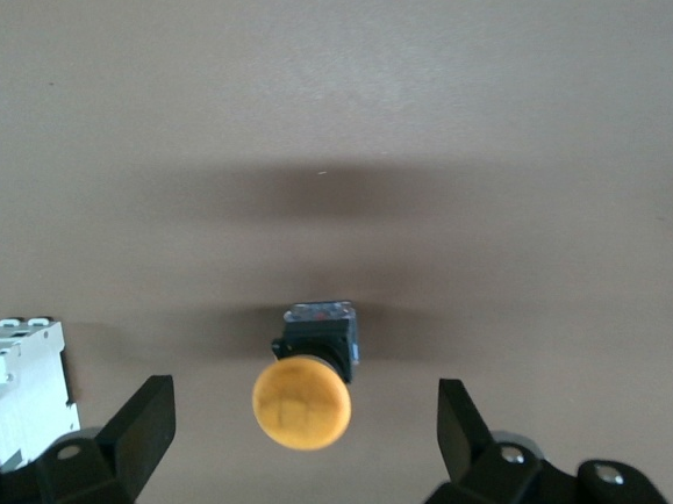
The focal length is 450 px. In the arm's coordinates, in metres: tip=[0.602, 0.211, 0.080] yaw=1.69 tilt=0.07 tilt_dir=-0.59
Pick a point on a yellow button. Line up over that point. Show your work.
Yellow button: at (299, 396)
Spot straight below the gripper: (312, 380)
Error right in the image ≈ -0.005 m
Error up in the image ≈ -0.005 m
Image right, in the arm's axes = (cos(yaw), sin(yaw)) = (cos(1.69), sin(1.69)) = (-0.119, 0.993)
Image up, in the arm's axes = (-sin(yaw), cos(yaw)) = (-0.993, -0.119)
Move = error right × image right + error up × image up = -0.005 × (-0.119, 0.993) + (-0.005) × (-0.993, -0.119) = (0.006, -0.004) m
New position = tip + move = (0.602, 0.211) + (0.006, -0.004) = (0.608, 0.207) m
Distance to move = √(0.006² + (-0.004)²) = 0.007 m
Lined up before the move (within 0.02 m)? 0.007 < 0.02, so yes
